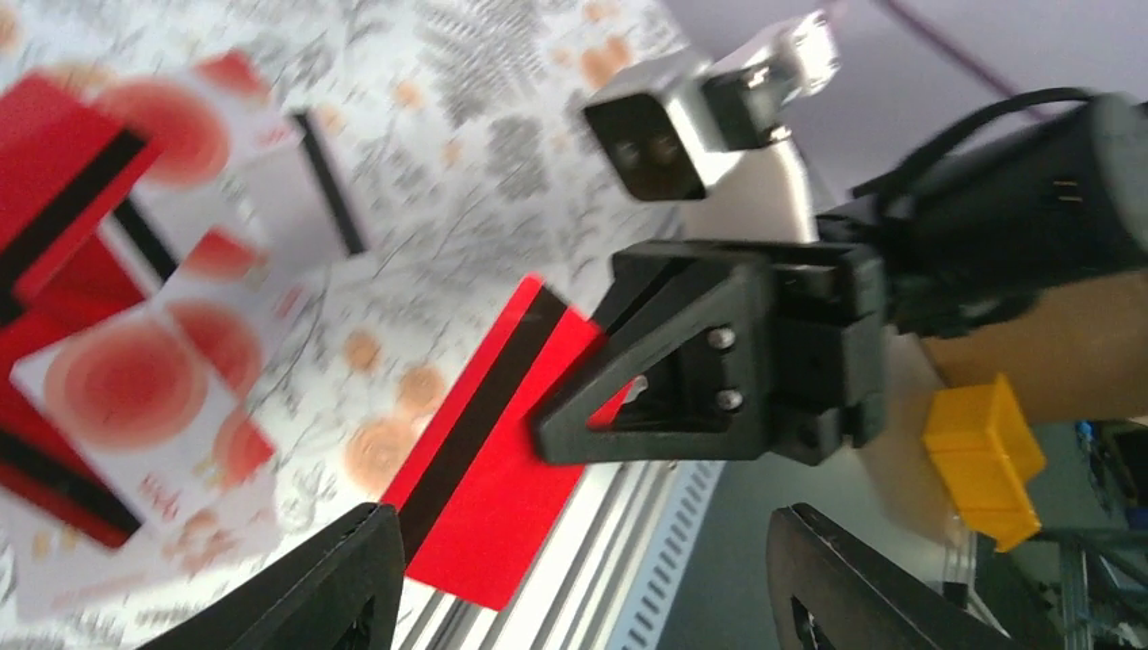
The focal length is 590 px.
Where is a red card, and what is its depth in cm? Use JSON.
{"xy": [475, 494], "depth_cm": 16.2}
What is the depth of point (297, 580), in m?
0.066
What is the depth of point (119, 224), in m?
0.254
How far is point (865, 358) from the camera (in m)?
0.176
